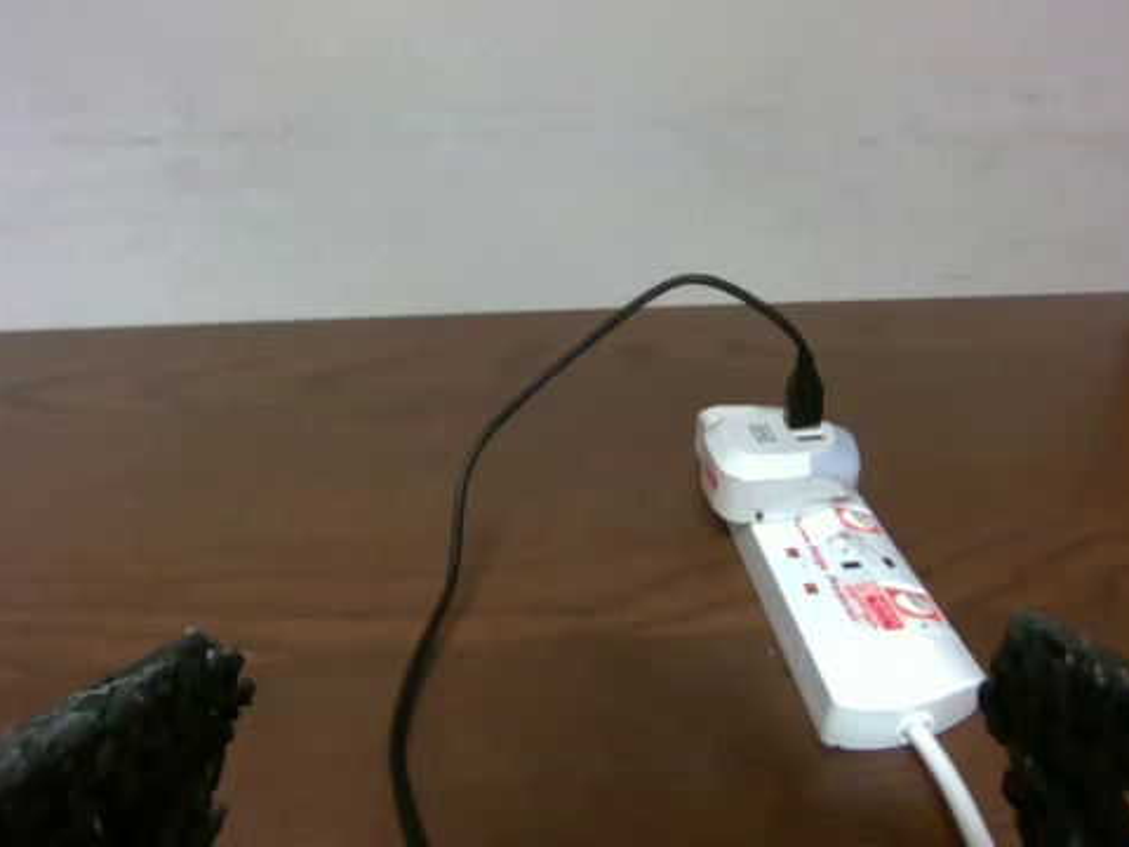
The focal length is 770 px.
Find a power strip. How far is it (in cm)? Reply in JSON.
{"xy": [885, 669], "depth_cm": 27.8}
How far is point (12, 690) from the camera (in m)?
0.299
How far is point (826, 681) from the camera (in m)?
0.274
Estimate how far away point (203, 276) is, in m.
0.582
